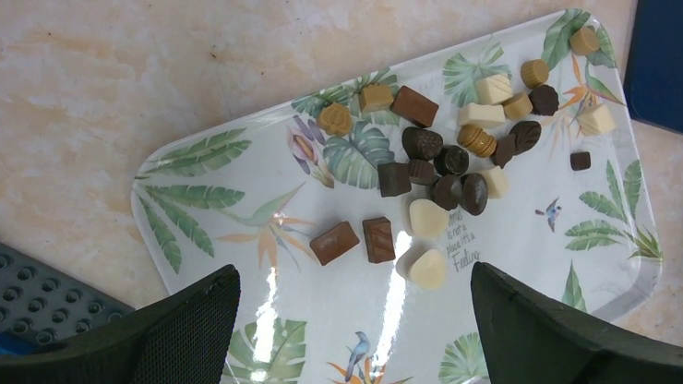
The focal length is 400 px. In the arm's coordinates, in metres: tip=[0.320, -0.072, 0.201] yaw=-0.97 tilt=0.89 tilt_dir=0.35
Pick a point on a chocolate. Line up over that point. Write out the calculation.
Chocolate: pixel (330, 245)
Where the gripper would land: (290, 242)
Gap right in the image ≈ 0.027 m
Gap up in the image ≈ -0.001 m
Image right, in the arm's axes = (cos(yaw), sin(yaw)) = (cos(-0.97), sin(-0.97)) = (0.565, -0.825)
Image up, in the arm's axes = (-sin(yaw), cos(yaw)) = (0.825, 0.565)
Move = gap right * image right + gap up * image up = 0.027 * (0.565, -0.825) + (-0.001) * (0.825, 0.565) = (0.014, -0.023) m
Target = tip + move = (0.320, -0.072) + (0.014, -0.023) = (0.334, -0.095) m
Length of the move = sqrt(0.014^2 + (-0.023)^2) = 0.027 m
Lined up before moving (within 0.02 m)? 0.027 >= 0.02, so no
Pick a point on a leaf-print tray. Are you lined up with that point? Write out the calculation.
Leaf-print tray: pixel (252, 185)
Where the gripper would land: (290, 242)
Gap right in the image ≈ -0.031 m
Gap up in the image ≈ 0.045 m
Image right, in the arm's axes = (cos(yaw), sin(yaw)) = (cos(-0.97), sin(-0.97)) = (0.565, -0.825)
Image up, in the arm's axes = (-sin(yaw), cos(yaw)) = (0.825, 0.565)
Move = gap right * image right + gap up * image up = -0.031 * (0.565, -0.825) + 0.045 * (0.825, 0.565) = (0.020, 0.051) m
Target = tip + move = (0.320, -0.072) + (0.020, 0.051) = (0.340, -0.021) m
Length of the move = sqrt(0.020^2 + 0.051^2) = 0.055 m
Lined up (within 0.02 m)? 0.055 >= 0.02, so no
